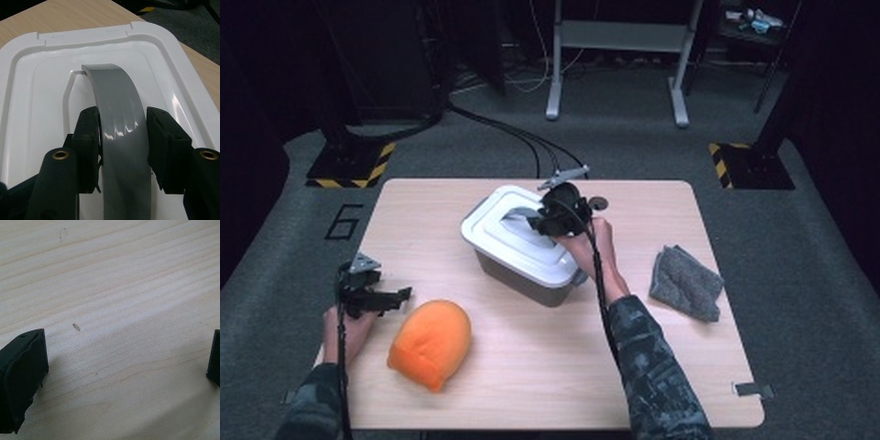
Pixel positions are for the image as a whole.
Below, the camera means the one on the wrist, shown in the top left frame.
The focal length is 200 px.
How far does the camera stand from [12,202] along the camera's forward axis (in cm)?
6.2

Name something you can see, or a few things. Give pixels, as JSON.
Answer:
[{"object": "grey handle", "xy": [117, 105]}]

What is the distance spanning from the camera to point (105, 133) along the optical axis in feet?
0.336

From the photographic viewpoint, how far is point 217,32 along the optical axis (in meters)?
1.384

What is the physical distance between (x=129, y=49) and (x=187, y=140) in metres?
0.263

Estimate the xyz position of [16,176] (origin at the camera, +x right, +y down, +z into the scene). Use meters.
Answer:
(-0.102, 0.073, 0.213)

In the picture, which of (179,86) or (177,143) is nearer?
(177,143)

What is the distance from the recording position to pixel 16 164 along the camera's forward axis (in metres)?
0.220

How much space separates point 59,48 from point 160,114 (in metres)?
0.249

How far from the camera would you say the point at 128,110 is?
0.119m

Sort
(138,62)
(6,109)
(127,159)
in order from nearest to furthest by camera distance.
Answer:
(127,159) → (6,109) → (138,62)

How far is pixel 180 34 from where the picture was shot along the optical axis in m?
1.367

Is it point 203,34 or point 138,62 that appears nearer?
point 138,62

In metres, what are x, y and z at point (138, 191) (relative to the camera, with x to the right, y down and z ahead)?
(0.014, 0.041, 0.101)

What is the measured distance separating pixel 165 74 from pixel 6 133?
22.8 centimetres

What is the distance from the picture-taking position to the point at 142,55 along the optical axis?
31.2 cm

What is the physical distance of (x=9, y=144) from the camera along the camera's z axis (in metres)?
0.232
